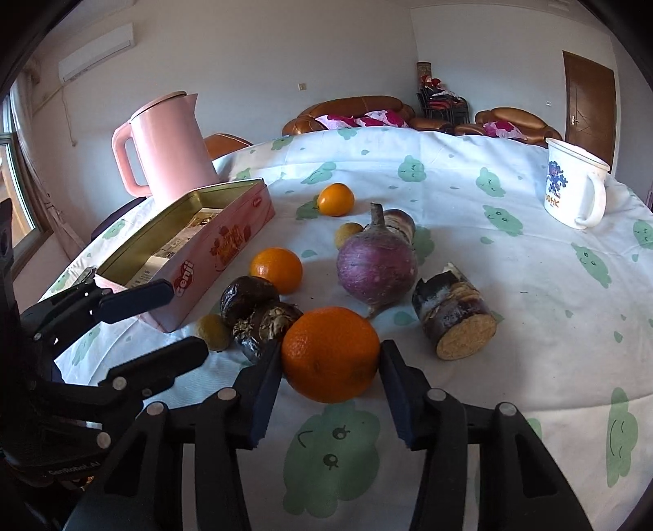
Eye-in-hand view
How far would I have to move to get from the purple turnip at (x=377, y=268) to the cut stump at (x=453, y=313) in a straight line (mm)? Digits only. -> 49
Depth comparison between the cloth-covered table at (x=510, y=286) and the big orange at (x=330, y=353): which is farther? -> cloth-covered table
Give the depth of the cut stump at (x=453, y=313) relative to the camera. (Unit: mm) Digits only. -> 110
How far back from the lens is the purple turnip at (x=377, y=268) (mm)? Digits only. -> 139
Tell me how far it is between the big orange at (x=330, y=353) and the spot at (x=369, y=379). (Unit: mm) Digits only. -> 22
